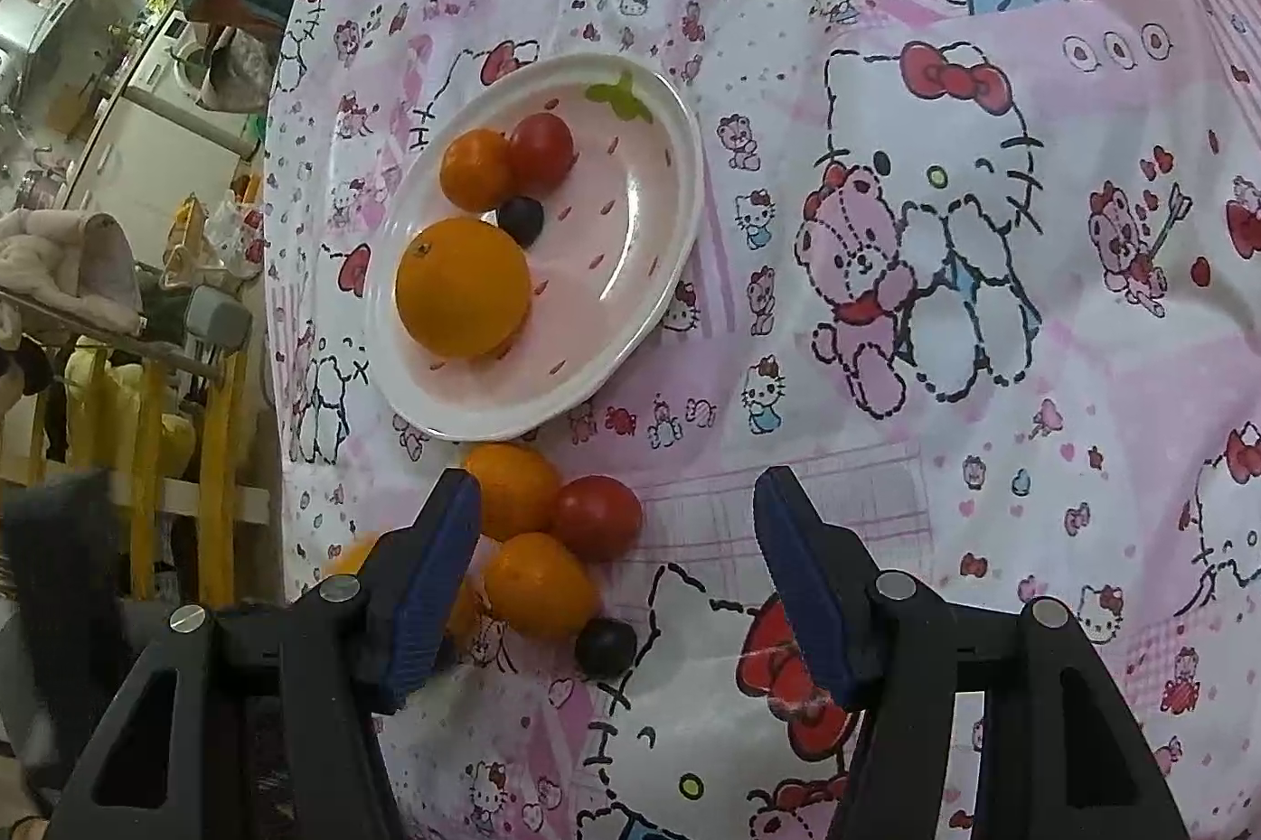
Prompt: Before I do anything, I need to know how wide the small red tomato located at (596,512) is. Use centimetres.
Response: 3.2 cm

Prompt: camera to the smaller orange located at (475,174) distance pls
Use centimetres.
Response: 26.0 cm

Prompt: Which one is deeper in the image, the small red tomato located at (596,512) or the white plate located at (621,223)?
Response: the white plate

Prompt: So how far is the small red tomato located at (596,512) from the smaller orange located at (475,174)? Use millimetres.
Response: 170 mm

